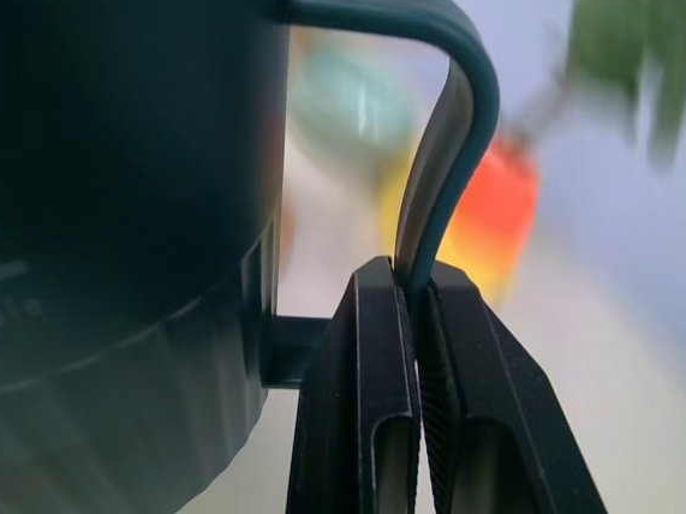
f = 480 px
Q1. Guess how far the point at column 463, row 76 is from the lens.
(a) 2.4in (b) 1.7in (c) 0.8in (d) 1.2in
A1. a

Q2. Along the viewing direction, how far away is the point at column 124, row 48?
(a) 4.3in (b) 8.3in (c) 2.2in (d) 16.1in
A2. c

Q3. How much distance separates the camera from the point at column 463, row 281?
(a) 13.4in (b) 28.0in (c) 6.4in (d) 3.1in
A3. d

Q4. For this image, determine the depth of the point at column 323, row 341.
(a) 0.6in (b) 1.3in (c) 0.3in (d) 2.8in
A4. d

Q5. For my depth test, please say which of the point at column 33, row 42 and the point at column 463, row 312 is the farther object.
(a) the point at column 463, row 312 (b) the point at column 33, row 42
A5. a

